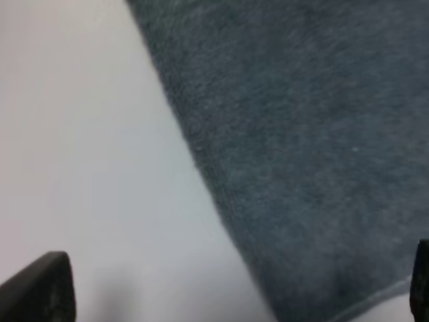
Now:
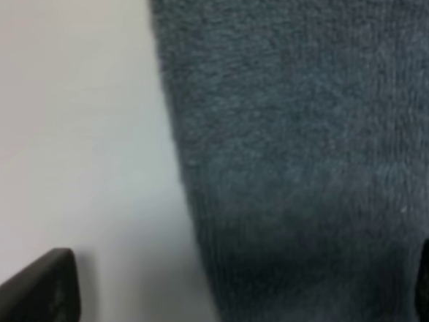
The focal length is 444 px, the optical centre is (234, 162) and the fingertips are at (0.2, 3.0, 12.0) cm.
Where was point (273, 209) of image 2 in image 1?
[264, 169]
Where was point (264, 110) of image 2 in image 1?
[241, 102]
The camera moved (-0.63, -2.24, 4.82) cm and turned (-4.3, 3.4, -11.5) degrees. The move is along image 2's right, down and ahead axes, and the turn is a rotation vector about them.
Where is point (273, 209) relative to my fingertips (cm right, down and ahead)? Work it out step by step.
In image 1: (264, 169)
Lens distortion: small
Without the rotation = (264, 169) rotated by (4.3, -3.4, 11.5) degrees = (239, 139)
Disparity in y = 139 - 209 = -70 px
Pixels from centre = 139 - 162 = -23 px
Depth = (focal length · move down - pixels from centre · move ahead) / disparity = (444 · (-2.24) - (-23) · 4.82) / (-70) = (-994.56 - (-110.86)) / (-70) = -883.7 / (-70) = 12.6 cm
Right of the camera = (x - centre x) · depth / focal length = (273 - 234) · 12.6 / 444 = 1.1 cm
Down from the camera = (y - centre y) · depth / focal length = (209 - 162) · 12.6 / 444 = 1.3 cm
Offset = (right, down, depth) - fingertips = (1.1, 1.3, 12.6) - (0.2, 3.0, 12.0) = (0.9, -1.7, 0.6) cm
If I closed now, would that point be between the fingertips? maybe
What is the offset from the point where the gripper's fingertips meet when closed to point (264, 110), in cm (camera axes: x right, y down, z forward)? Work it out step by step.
In image 1: (241, 102)
Lens distortion: small
Without the rotation = (241, 102) rotated by (4.3, -3.4, 11.5) degrees = (230, 68)
Disparity in y = 68 - 110 = -42 px
Pixels from centre = 68 - 162 = -94 px
Depth = (focal length · move down - pixels from centre · move ahead) / disparity = (444 · (-2.24) - (-94) · 4.82) / (-42) = (-994.56 - (-453.08)) / (-42) = -541.48 / (-42) = 12.9 cm
Right of the camera = (x - centre x) · depth / focal length = (264 - 234) · 12.9 / 444 = 0.9 cm
Down from the camera = (y - centre y) · depth / focal length = (110 - 162) · 12.9 / 444 = -1.5 cm
Offset = (right, down, depth) - fingertips = (0.9, -1.5, 12.9) - (0.2, 3.0, 12.0) = (0.7, -4.5, 0.9) cm
If I closed now, would that point be between the fingertips? no
